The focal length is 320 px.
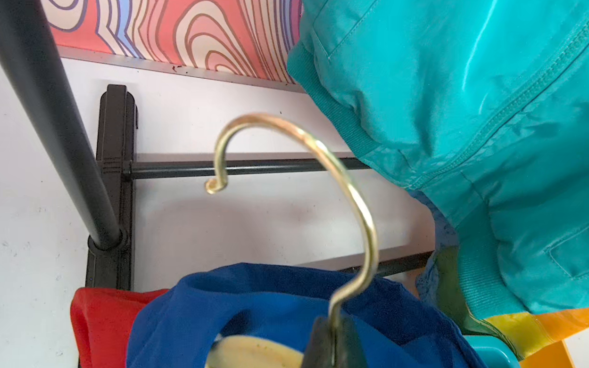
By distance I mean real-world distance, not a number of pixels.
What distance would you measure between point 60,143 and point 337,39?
17.3 cm

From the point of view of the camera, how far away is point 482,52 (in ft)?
0.60

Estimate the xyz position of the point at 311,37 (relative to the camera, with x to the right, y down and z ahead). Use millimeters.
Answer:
(13, -95, 212)

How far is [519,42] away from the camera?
178mm

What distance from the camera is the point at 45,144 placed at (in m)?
0.20

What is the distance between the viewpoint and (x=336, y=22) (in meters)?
0.19

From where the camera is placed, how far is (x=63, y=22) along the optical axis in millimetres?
459

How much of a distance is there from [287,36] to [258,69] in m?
0.08

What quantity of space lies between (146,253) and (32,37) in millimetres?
276

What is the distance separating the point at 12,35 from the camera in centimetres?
13.8

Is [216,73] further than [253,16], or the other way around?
[216,73]

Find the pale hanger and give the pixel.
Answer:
(253, 363)

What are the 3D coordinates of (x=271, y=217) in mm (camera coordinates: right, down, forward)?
(-28, 41, 443)

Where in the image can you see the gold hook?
[348,190]

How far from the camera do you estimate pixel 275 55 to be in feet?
1.80

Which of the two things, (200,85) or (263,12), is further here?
(200,85)

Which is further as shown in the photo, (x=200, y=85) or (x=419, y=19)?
(x=200, y=85)

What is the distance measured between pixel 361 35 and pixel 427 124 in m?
0.08

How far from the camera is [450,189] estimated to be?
0.940ft
